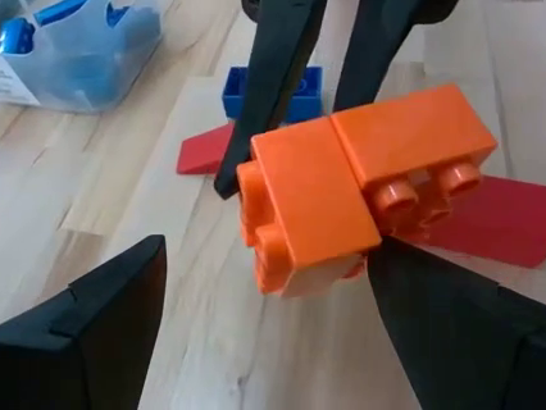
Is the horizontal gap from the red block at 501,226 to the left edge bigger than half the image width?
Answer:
yes
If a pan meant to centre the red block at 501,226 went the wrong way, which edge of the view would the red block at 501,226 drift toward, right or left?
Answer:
right
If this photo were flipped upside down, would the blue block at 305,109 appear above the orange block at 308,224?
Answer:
no
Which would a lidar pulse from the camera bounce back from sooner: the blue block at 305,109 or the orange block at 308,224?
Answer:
the orange block
